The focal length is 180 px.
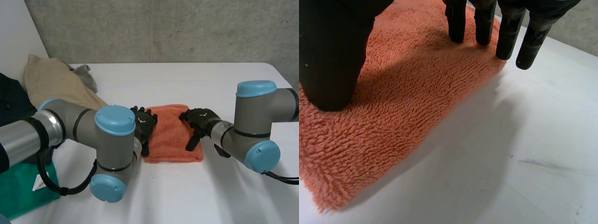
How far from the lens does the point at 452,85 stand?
0.141 meters

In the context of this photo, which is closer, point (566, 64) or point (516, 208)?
point (516, 208)

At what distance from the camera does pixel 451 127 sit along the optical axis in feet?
0.474

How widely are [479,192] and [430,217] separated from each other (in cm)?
3.3

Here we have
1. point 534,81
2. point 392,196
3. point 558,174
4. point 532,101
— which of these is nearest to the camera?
point 392,196

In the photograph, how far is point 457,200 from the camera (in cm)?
10.1

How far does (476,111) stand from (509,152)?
0.048 meters

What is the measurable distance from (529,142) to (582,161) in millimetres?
45

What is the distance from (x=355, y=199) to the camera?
92mm

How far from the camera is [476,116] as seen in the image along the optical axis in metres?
0.163

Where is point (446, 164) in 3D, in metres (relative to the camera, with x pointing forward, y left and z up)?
(0.117, 0.000, -0.035)

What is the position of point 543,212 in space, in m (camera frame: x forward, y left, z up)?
(0.108, -0.058, -0.061)

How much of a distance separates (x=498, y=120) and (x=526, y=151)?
0.036 meters

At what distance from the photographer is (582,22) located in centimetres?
47.9

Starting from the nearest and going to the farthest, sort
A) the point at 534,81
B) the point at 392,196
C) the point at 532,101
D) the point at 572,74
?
1. the point at 392,196
2. the point at 532,101
3. the point at 534,81
4. the point at 572,74

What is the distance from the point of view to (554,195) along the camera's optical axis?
119 millimetres

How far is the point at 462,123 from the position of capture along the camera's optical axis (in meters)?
0.151

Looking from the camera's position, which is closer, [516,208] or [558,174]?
[516,208]

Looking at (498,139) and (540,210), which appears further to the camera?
(498,139)

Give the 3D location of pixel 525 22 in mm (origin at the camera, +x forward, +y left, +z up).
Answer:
(564, -241, 273)

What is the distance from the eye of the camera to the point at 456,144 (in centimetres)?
13.2

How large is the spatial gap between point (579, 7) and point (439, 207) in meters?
0.602
